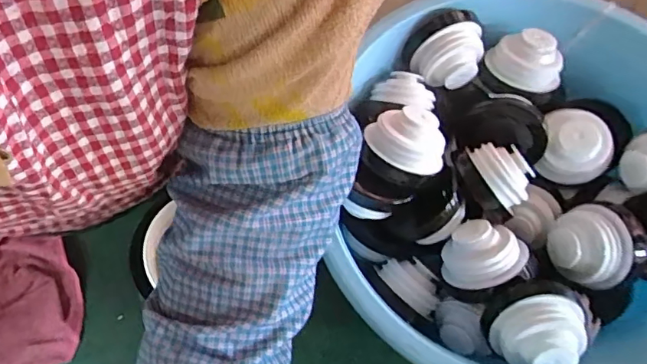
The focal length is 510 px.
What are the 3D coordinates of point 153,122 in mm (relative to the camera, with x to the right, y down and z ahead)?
(-91, -31, 265)

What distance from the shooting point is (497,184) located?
469mm

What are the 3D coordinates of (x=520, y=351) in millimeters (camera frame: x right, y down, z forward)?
(152, 134, 425)

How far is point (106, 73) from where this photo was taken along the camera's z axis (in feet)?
0.711

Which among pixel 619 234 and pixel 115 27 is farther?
pixel 619 234

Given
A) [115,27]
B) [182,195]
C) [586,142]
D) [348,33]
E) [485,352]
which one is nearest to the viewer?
[115,27]

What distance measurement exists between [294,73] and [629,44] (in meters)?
0.448

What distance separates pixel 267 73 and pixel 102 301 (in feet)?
1.252

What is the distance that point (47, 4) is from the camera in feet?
0.613

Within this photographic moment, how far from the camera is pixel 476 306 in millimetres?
457

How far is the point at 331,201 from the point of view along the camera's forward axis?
1.075 ft

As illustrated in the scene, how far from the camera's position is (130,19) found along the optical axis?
206 mm

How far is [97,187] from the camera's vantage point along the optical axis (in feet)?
0.938

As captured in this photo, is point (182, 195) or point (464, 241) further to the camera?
point (464, 241)

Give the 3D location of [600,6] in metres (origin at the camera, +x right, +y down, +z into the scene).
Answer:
(0.260, -0.167, 0.536)

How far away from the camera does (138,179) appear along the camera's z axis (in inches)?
11.70

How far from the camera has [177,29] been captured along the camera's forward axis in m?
0.223

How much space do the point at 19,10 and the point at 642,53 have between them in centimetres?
56.3

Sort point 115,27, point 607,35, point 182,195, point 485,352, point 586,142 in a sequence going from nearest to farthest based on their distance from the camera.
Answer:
point 115,27 → point 182,195 → point 485,352 → point 586,142 → point 607,35

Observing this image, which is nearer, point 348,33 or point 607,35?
point 348,33

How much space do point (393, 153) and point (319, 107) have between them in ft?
0.547

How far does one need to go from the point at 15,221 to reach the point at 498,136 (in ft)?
1.386

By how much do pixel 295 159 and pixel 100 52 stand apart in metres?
0.119
